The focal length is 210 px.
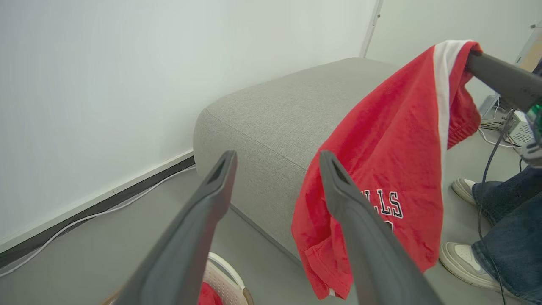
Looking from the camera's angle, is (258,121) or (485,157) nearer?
(258,121)

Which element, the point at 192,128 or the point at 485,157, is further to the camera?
the point at 485,157

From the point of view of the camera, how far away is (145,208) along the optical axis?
0.594m

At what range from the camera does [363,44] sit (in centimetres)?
147.6

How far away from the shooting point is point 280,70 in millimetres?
956

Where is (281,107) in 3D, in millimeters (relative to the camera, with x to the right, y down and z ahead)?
(25, -95, 500)

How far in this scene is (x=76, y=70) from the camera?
0.397 meters

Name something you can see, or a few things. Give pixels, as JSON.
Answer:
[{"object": "person", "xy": [508, 228]}]

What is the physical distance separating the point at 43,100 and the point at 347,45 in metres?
1.568

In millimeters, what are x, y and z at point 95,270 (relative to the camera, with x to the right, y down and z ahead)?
(-399, 280, 447)

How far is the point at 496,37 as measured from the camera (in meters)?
1.020

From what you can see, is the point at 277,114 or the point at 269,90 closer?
the point at 277,114

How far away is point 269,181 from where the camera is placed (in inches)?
16.10

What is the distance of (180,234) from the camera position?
0.067 metres

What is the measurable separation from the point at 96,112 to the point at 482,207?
47.85 inches

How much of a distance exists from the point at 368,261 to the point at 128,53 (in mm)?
587

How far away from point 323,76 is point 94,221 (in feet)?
2.634

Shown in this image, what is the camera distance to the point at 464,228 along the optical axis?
67.2cm
